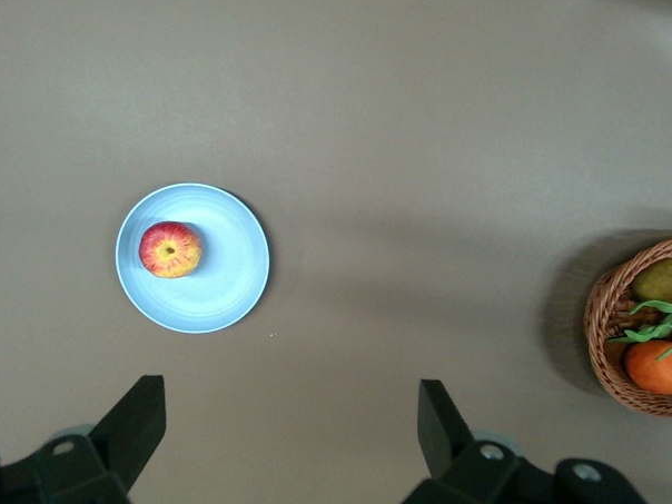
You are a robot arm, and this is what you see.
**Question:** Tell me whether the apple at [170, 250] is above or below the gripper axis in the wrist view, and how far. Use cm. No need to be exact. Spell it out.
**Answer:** up two centimetres

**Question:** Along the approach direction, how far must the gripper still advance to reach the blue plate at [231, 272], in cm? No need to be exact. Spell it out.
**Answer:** forty-two centimetres

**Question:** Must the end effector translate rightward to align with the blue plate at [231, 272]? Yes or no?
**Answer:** no

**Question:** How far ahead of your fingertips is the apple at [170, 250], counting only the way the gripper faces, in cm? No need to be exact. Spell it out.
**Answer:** thirty-five centimetres

